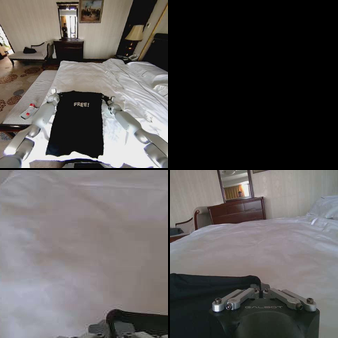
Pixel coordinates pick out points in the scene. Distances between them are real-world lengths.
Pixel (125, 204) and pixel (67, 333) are 0.260 metres apart.
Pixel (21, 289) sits 0.290 metres from the camera.
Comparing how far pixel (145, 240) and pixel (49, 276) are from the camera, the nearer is pixel (49, 276).
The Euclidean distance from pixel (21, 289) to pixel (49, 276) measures 0.031 metres.
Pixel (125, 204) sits 0.463 metres from the camera.
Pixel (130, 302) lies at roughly 0.287 metres from the camera.
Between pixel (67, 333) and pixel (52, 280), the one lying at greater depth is pixel (52, 280).
